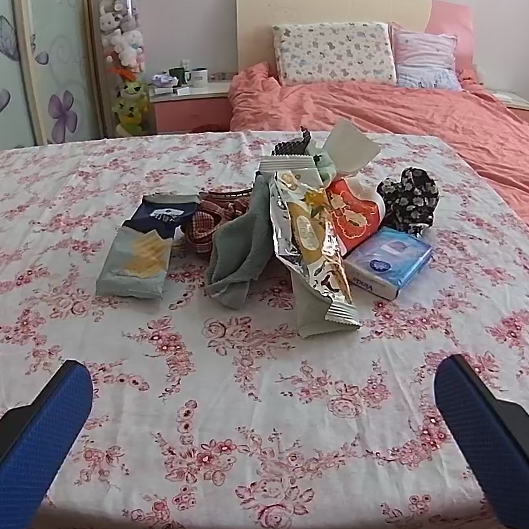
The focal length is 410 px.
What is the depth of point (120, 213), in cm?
44.0
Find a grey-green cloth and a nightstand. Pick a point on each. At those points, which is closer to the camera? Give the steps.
Grey-green cloth: at (242, 251), depth ≈ 31.6 cm
Nightstand: at (525, 109), depth ≈ 218.3 cm
Comparison: 31.6 < 218.3
Closer: grey-green cloth
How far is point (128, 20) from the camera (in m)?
1.97
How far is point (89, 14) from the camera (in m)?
2.02
